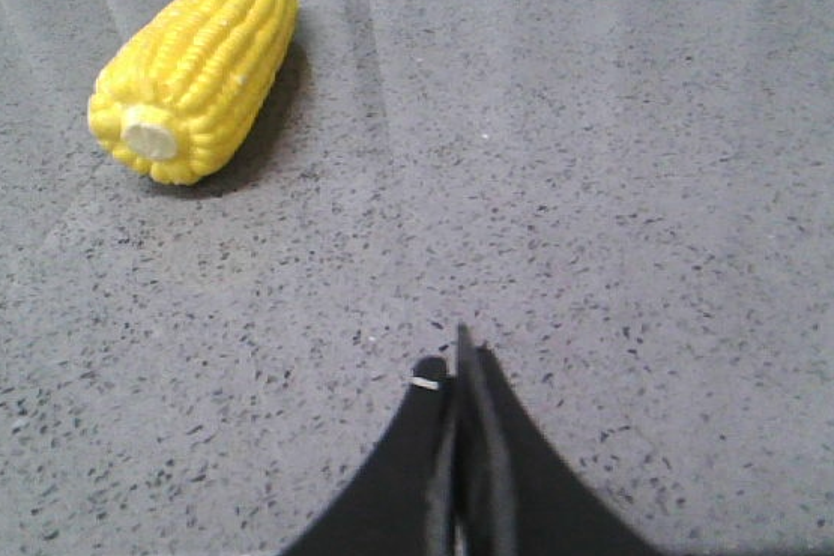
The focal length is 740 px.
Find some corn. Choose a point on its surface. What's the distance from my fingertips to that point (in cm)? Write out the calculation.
Where the fingertips would meet: at (464, 411), depth ≈ 11.7 cm
Corn: at (175, 104), depth ≈ 24.0 cm
Ahead = object depth - fingertip depth = 24.0 - 11.7 = 12.3 cm
Right of the fingertips ≈ -9.0 cm
Down from the fingertips ≈ -6.5 cm
Straight-line distance = √(ahead² + right² + down²) = √(12.3² + (-9.0)² + (-6.5)²) = 16.6 cm
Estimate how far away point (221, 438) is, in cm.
17.3
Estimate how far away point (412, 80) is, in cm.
32.4
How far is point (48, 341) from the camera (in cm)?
20.6
